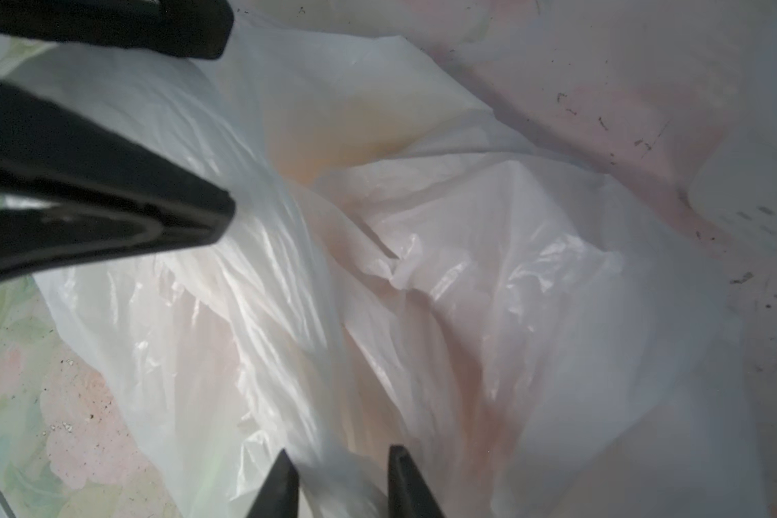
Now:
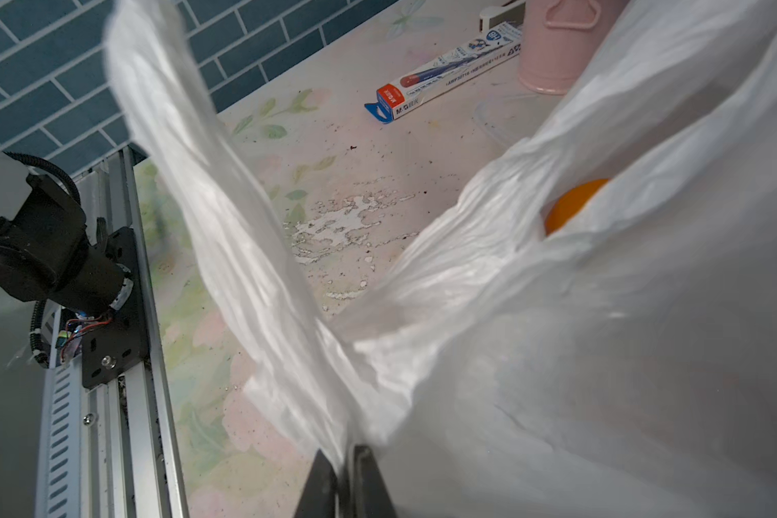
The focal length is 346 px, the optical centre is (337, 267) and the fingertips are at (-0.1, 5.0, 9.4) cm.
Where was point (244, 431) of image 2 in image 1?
[76, 467]
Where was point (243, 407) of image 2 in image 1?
[67, 443]
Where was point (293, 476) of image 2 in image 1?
[135, 489]
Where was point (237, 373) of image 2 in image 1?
[50, 411]
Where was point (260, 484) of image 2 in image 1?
[107, 511]
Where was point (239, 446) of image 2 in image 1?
[75, 485]
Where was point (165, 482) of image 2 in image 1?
out of view
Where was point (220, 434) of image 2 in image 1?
[53, 481]
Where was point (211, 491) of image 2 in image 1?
out of view
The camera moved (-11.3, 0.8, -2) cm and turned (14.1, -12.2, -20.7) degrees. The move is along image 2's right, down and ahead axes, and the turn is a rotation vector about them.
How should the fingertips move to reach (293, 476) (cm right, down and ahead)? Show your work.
In image 1: (135, 489)
Lens distortion: small
Corrected for the turn = (135, 489) rotated by (-14.1, 12.2, 20.7) degrees = (118, 506)
Shift in x = 118 - 293 = -175 px
Pixels from centre = 118 - 337 = -219 px
Depth = (focal length × move right - pixels from centre × move ahead) / shift = (346 × (-11.3) - (-219) × (-2)) / (-175) = (-3909.8 - 438) / (-175) = -4347.8 / (-175) = 24.8 cm
Right of the camera ≈ -3.2 cm
Down from the camera ≈ 13.9 cm
From the fingertips = (right, down, depth) - fingertips = (-3.2, 13.9, 24.8) - (-0.1, 5.0, 9.4) = (-3.1, 8.9, 15.4) cm
Between the fingers? no
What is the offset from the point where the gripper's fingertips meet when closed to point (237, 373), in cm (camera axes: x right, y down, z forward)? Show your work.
In image 1: (50, 411)
Lens distortion: small
Corrected for the turn = (50, 411) rotated by (-14.1, 12.2, 20.7) degrees = (94, 391)
Shift in x = 94 - 237 = -143 px
Pixels from centre = 94 - 337 = -243 px
Depth = (focal length × move right - pixels from centre × move ahead) / shift = (346 × (-11.3) - (-243) × (-2)) / (-143) = (-3909.8 - 486) / (-143) = -4395.8 / (-143) = 30.7 cm
Right of the camera ≈ -8.9 cm
Down from the camera ≈ 8.8 cm
From the fingertips = (right, down, depth) - fingertips = (-8.9, 8.8, 30.7) - (-0.1, 5.0, 9.4) = (-8.8, 3.8, 21.3) cm
Between the fingers? no
